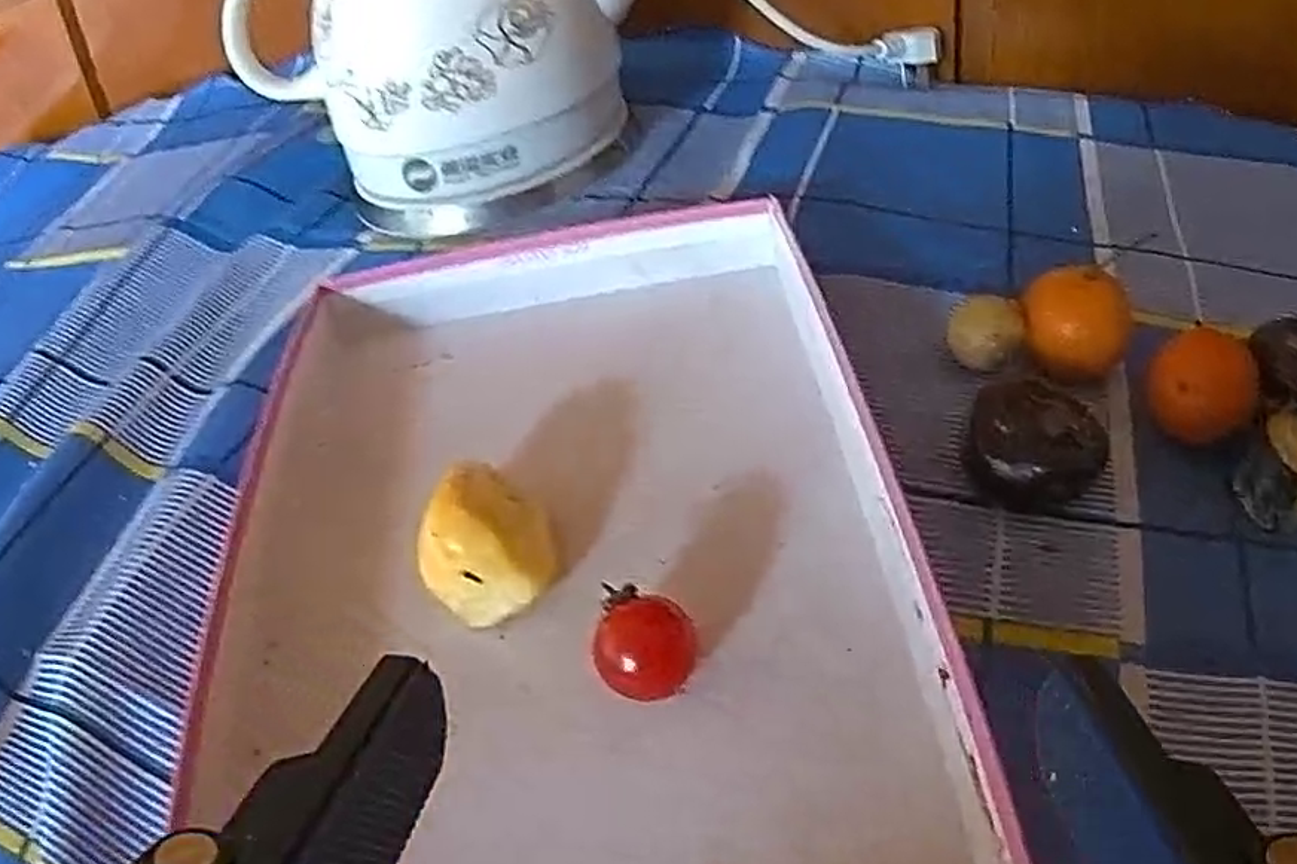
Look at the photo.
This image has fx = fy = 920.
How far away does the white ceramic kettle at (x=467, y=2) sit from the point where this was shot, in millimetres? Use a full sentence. In this image, the depth of the white ceramic kettle at (x=467, y=2) is roughly 352 mm.
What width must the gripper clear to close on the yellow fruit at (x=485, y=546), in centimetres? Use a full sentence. The real-world width of the yellow fruit at (x=485, y=546) is close to 4 cm.
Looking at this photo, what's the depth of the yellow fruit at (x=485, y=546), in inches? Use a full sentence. Along the camera's viewing axis, the yellow fruit at (x=485, y=546) is 9 in out.
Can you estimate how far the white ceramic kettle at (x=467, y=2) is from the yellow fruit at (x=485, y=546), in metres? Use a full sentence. A straight line from the yellow fruit at (x=485, y=546) to the white ceramic kettle at (x=467, y=2) would be 0.25 m long.
